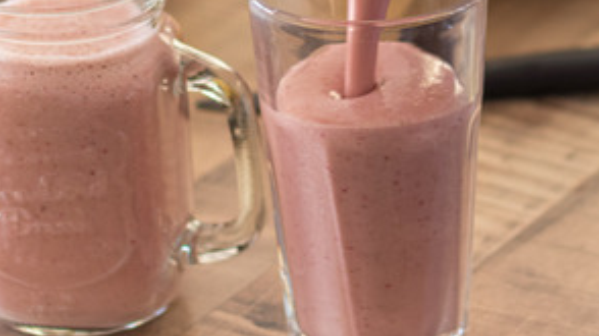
Along its longest axis, how long is the glass jar handle at (243, 155) in cm? -> 7
What is the depth value of the glass jar handle at (243, 155) in cm? -> 98
